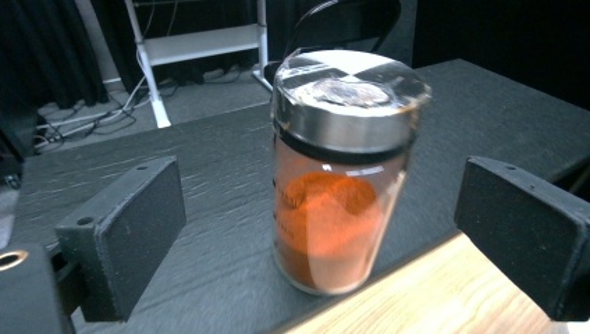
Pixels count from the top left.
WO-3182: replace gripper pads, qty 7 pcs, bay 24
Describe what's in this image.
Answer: A clear jar with a silver lid, partly filled with orange-red powder, stands on a dark surface between two black gripper jaws.
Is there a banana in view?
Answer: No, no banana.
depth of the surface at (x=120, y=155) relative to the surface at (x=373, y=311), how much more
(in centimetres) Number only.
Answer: 17
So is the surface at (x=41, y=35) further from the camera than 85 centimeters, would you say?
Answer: yes
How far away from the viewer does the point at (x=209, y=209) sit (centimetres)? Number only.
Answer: 43
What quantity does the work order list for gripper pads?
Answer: The work order lists 7 pcs.
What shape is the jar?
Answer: It's cylindrical.
